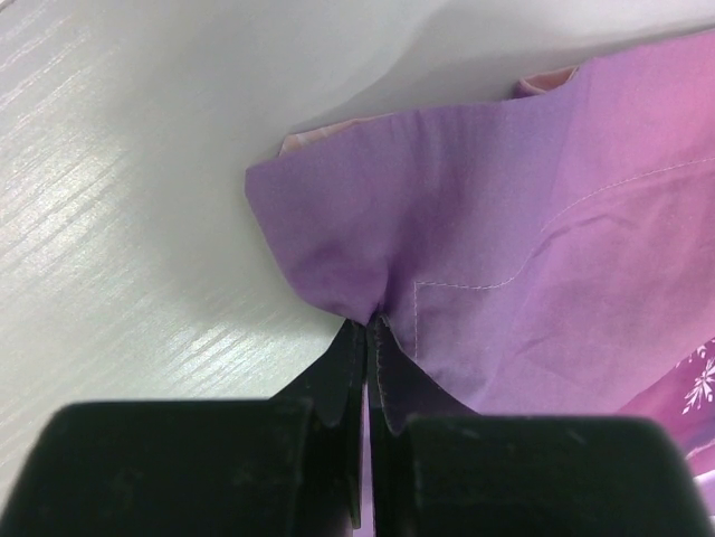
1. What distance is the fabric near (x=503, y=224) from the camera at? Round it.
The depth at the fabric near (x=503, y=224) is 0.14 m.
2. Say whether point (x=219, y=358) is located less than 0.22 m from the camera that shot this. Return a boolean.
True
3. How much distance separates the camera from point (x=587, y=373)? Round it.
Point (x=587, y=373) appears at a camera distance of 0.19 m.
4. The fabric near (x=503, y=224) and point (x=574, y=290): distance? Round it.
A string stretched from the fabric near (x=503, y=224) to point (x=574, y=290) would measure 0.06 m.
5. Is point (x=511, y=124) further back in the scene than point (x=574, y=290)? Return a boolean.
False
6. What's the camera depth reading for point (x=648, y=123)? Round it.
Point (x=648, y=123) is at a depth of 0.15 m.
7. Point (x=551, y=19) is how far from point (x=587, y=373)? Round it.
Straight-line distance, point (x=587, y=373) to point (x=551, y=19): 0.14 m.
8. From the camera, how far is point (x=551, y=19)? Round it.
From where the picture was taken, point (x=551, y=19) is about 0.12 m away.
